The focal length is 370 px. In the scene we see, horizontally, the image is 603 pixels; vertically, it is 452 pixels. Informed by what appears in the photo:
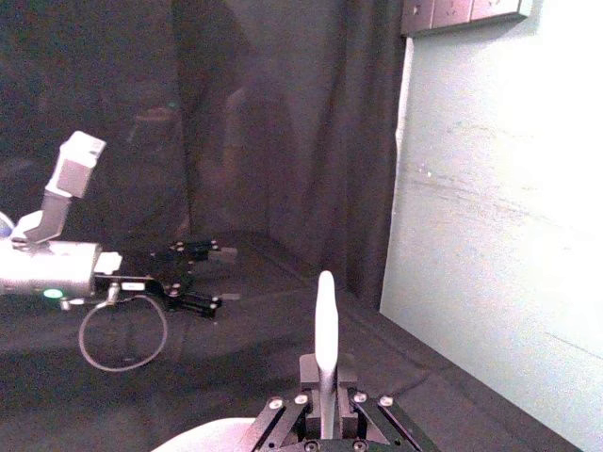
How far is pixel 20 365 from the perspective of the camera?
0.41 metres

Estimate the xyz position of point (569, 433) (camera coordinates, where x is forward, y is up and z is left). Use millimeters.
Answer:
(658, -369, -479)

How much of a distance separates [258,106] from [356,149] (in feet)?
0.84

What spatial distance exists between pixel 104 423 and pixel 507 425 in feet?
1.31

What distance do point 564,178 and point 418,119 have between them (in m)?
0.34

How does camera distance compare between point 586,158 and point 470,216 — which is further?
point 470,216

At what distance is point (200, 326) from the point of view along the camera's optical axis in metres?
0.52

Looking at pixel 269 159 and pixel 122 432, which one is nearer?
pixel 122 432

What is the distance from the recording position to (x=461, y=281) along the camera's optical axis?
813mm

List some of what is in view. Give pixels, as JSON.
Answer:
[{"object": "handle", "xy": [325, 326]}]

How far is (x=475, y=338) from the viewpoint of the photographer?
0.80 metres

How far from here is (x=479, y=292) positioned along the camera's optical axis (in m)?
0.78

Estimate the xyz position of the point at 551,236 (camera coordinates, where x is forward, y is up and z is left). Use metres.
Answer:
(0.648, -0.017, -0.442)

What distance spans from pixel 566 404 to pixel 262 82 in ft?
2.87

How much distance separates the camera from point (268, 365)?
1.466ft

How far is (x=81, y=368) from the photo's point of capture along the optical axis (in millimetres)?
418

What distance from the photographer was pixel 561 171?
2.049 ft

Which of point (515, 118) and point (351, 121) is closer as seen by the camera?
point (515, 118)
